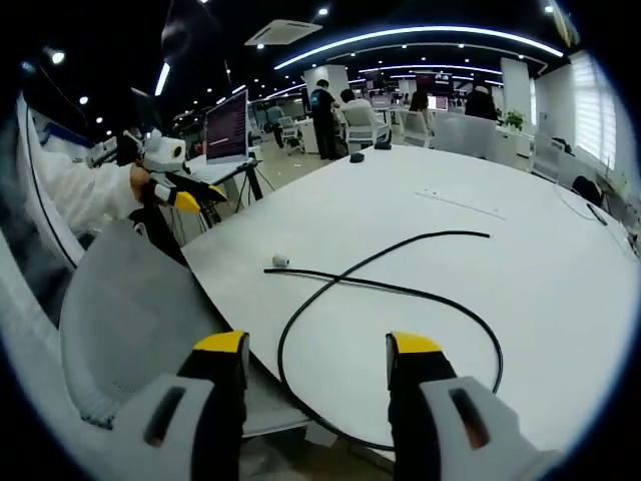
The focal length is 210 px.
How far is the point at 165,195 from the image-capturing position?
0.275 metres

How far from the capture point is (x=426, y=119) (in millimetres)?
1959

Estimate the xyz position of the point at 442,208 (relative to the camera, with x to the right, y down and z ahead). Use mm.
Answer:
(311, -87, 477)

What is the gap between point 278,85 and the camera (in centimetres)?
471.7

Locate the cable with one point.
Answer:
(382,285)

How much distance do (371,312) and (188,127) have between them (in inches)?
246.45

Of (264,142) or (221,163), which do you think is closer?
(221,163)

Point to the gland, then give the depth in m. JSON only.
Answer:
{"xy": [281, 263], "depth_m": 0.403}

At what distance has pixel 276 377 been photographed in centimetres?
23.1

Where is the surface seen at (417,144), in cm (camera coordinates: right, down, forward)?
(120.2, -122.8, 226.0)

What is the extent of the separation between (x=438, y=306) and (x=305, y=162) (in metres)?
3.960

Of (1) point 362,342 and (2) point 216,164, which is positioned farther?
(2) point 216,164

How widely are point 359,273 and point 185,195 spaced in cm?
32.2

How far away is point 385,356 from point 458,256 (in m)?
0.241

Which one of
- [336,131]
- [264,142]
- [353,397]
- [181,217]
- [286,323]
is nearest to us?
[353,397]

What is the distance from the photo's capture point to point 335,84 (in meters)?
4.886

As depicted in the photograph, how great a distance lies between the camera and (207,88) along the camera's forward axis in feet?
12.783

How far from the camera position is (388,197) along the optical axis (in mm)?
568

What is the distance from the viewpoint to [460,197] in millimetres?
507
